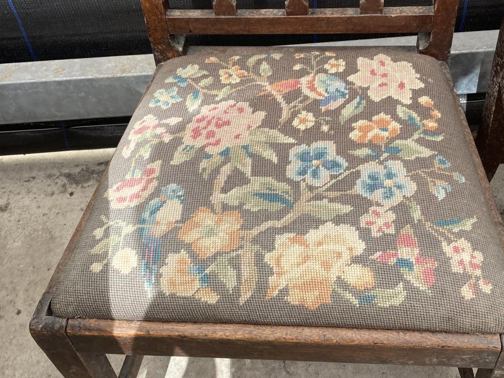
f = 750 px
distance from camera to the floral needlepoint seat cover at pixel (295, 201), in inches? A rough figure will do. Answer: ~33 inches
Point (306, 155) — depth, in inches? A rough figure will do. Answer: ~35 inches
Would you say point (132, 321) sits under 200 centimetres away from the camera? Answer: Yes
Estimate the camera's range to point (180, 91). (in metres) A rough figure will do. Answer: ~1.00 metres
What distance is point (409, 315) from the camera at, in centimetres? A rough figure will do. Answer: ~78 centimetres
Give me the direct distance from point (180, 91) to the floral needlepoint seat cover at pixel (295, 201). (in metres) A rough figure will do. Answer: ~0.25 metres
